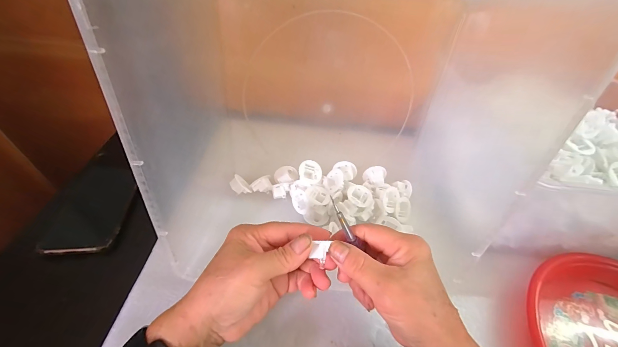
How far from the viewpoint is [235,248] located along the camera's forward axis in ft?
0.692

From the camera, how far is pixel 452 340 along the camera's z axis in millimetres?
179

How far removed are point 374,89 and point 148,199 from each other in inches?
9.92

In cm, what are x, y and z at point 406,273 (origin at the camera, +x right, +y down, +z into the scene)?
(7.3, 7.4, 19.4)

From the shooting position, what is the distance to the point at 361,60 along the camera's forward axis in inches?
10.99

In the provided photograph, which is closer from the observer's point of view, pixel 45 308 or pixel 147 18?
pixel 147 18

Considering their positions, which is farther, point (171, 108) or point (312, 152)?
point (312, 152)

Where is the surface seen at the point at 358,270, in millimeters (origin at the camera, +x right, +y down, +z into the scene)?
(38, 75, 201)

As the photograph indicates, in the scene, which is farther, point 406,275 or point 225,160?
point 225,160

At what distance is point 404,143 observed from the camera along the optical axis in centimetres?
34.0

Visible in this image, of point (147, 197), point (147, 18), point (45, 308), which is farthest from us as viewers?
point (45, 308)

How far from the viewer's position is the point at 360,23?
0.258 metres

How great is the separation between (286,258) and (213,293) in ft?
0.190

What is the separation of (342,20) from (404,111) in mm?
126

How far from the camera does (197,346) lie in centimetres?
19.3

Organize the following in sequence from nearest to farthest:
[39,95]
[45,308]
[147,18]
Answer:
[147,18] → [45,308] → [39,95]

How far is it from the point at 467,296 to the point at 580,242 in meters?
0.146

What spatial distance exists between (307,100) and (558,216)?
30.6cm

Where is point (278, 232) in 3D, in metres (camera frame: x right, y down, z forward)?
(-0.027, 0.052, 0.229)

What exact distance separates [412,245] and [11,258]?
1.328 feet

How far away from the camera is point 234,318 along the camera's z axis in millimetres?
195

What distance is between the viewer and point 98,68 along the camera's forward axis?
153 millimetres

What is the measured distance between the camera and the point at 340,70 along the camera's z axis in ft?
0.942
